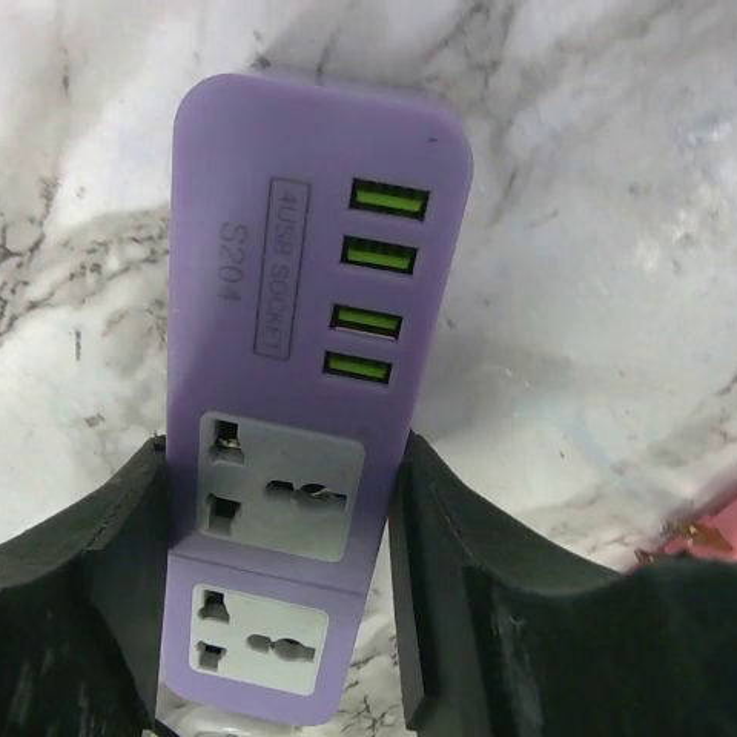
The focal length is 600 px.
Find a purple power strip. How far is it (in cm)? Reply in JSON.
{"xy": [303, 177], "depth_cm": 9.6}
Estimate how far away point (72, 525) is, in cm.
9.4
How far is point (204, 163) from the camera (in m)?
0.10
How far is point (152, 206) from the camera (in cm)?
13.7
